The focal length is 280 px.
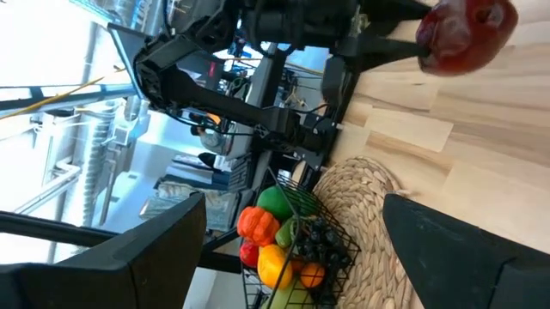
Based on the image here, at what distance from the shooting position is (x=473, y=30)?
0.26 metres

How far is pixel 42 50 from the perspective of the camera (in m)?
2.78

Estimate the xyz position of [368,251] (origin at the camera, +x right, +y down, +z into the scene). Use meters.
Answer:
(0.146, 0.144, 0.424)

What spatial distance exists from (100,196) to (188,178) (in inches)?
58.90

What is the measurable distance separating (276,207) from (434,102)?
314mm

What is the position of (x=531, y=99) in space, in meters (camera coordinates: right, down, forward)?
(0.261, -0.058, 0.278)

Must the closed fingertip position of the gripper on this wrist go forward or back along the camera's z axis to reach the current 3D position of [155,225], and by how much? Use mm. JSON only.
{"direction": "back", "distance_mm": 33}

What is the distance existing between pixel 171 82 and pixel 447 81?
1.543ft

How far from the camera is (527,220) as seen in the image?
0.25 meters

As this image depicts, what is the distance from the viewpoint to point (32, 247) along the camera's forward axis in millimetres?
3577

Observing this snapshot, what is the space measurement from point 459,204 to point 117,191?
5498mm

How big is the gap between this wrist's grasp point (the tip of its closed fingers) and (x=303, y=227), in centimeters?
35.1

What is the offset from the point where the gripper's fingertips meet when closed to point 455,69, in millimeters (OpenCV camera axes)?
(180, -109, 178)

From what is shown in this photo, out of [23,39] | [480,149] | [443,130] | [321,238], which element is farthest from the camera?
[23,39]

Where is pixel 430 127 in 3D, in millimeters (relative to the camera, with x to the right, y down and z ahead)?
(223, -42, 392)

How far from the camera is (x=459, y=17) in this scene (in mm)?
259

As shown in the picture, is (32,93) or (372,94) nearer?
(372,94)

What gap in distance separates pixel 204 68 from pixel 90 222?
4.78 meters

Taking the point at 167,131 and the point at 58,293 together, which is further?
the point at 167,131

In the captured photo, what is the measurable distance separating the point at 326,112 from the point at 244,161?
0.53 metres

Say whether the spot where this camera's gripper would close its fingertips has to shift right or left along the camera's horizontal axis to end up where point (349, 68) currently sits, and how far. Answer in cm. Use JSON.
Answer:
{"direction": "right", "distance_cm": 7.2}

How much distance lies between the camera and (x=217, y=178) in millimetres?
5349

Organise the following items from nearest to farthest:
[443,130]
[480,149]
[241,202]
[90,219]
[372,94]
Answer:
1. [480,149]
2. [443,130]
3. [372,94]
4. [241,202]
5. [90,219]

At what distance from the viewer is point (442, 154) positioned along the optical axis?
14.19 inches

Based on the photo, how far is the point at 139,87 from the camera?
516mm

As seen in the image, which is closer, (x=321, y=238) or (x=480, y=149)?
(x=480, y=149)

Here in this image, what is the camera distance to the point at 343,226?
0.51 m
